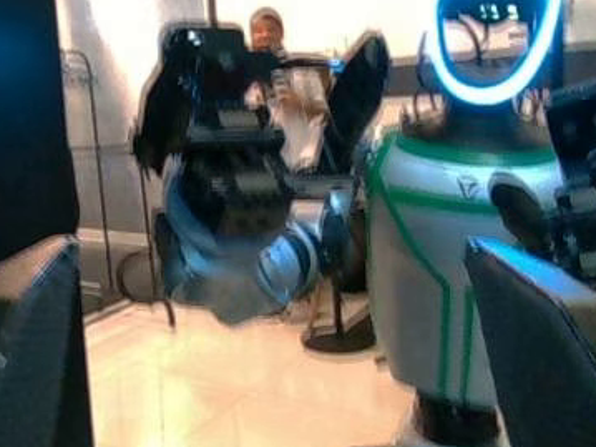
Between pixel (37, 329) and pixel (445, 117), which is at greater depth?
pixel (445, 117)
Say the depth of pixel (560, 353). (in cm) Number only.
8.6
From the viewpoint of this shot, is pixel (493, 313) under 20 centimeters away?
Yes
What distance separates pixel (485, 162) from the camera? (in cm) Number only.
67.3
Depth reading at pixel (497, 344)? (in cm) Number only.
10.6
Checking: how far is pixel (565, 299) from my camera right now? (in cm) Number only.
8.9
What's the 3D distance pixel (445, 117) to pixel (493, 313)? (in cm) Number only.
62.3
